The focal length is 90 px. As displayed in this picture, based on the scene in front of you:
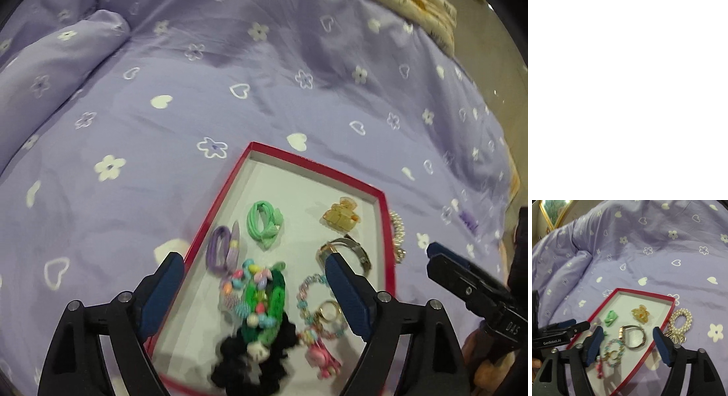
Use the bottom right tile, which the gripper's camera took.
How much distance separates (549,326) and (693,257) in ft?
1.64

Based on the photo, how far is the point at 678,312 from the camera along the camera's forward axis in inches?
7.41

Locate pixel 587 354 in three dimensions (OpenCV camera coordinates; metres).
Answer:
(-0.037, 0.049, 0.063)

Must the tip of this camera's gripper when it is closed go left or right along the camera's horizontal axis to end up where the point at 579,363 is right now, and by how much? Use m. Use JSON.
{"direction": "left", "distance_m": 0.035}

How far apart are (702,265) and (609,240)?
0.46m

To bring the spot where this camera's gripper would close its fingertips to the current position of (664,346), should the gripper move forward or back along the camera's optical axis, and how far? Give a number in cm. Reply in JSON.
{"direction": "back", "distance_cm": 5.1}

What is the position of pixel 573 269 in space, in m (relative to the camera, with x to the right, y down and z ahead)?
(-0.393, -0.210, 0.544)

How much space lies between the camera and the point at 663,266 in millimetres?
310

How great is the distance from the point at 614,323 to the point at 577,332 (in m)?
0.12

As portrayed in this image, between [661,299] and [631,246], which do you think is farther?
[631,246]

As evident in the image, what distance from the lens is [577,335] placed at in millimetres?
245

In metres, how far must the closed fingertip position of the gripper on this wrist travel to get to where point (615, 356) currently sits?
0.10

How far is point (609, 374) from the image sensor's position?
14.7 centimetres

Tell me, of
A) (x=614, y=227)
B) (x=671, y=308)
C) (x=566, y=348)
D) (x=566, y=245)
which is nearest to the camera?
(x=671, y=308)

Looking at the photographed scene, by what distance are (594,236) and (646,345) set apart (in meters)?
0.65

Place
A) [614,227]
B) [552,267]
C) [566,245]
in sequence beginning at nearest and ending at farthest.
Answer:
[614,227]
[552,267]
[566,245]

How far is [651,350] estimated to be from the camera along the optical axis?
15.9cm

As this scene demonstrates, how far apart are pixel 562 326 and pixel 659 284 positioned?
310 mm

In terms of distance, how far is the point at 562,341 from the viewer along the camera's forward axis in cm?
10.5

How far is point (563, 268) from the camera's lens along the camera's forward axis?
0.52 meters

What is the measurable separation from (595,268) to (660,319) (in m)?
0.52

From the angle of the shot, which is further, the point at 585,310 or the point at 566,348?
the point at 585,310

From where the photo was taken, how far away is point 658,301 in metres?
0.24

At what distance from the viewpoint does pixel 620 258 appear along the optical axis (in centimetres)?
45.0

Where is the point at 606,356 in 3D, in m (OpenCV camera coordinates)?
(-0.054, 0.135, 0.182)

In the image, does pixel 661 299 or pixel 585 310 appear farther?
pixel 585 310

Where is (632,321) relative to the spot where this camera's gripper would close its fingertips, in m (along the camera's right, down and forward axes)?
(0.008, 0.016, 0.109)
